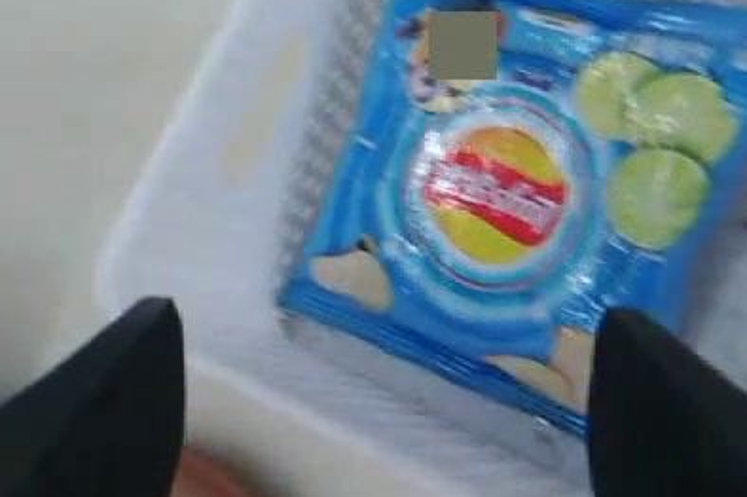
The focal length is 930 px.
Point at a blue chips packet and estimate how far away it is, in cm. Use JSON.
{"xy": [505, 209], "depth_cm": 26.5}
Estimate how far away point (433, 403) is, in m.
0.294
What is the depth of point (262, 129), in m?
0.352
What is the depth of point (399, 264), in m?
0.282
